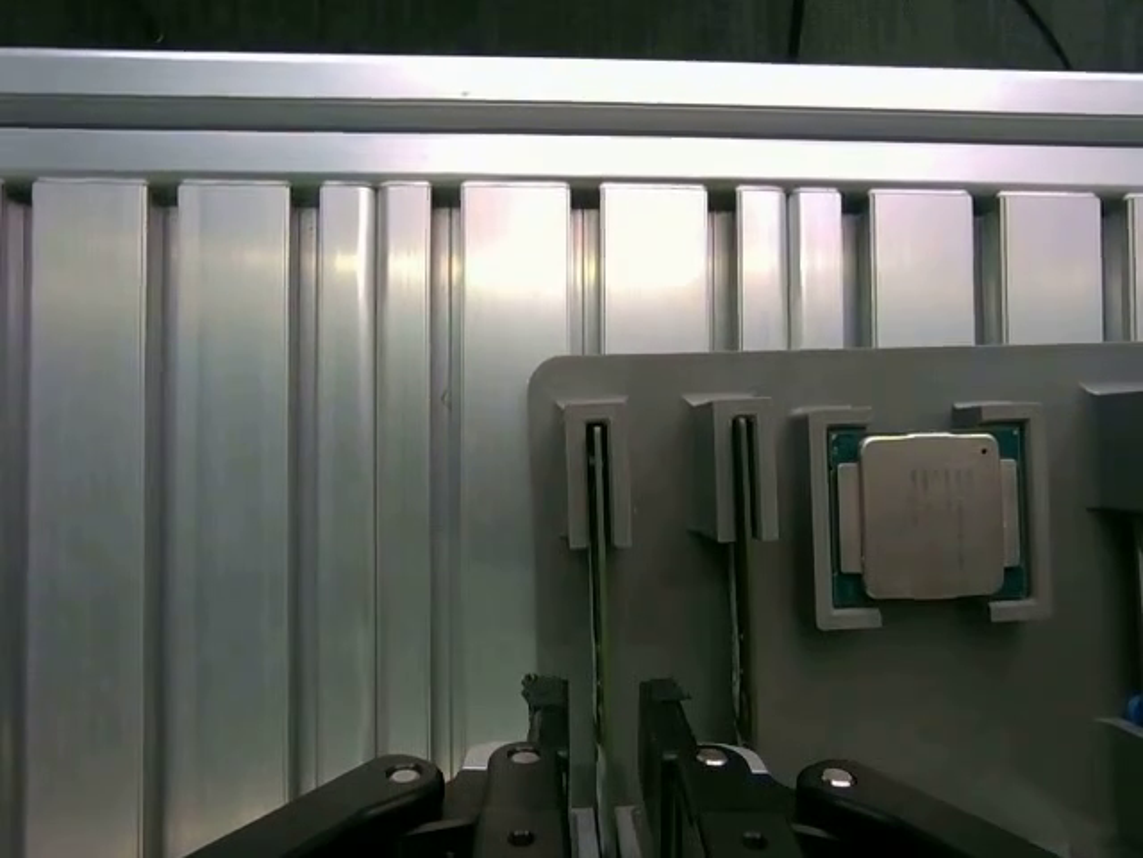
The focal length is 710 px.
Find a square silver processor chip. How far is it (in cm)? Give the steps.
Location: (931, 487)
Edges: (929, 434), (935, 598)
Size in pixels = sqrt((935 - 929)**2 + (598 - 434)**2) = 164 px
Real size ~ 4.3 cm
Depth = focal length * real size / size in pixels = 710 * 4.3 / 164 = 18.6 cm
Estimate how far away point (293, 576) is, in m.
0.196
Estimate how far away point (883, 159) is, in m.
0.207
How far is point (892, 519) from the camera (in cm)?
18.2
